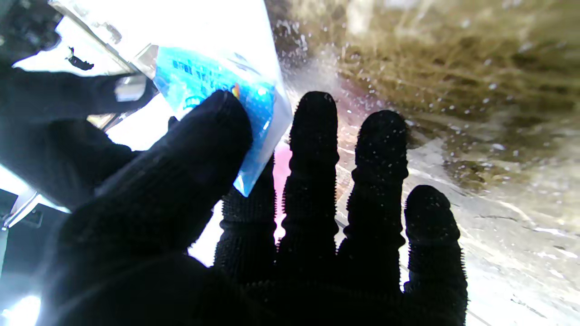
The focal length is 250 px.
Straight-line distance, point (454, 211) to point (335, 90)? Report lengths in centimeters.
Roughly 9.2 centimeters in a straight line.
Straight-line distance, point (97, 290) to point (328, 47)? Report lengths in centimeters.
Roughly 8.9 centimeters in a straight line.
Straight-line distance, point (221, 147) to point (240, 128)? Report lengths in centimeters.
Roughly 1.1 centimeters in a straight line.
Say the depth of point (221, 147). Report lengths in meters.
Maybe 0.072 meters.
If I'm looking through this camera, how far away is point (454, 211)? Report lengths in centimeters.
It's 13.2 centimeters away.
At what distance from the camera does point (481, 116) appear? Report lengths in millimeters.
About 67 millimeters from the camera.
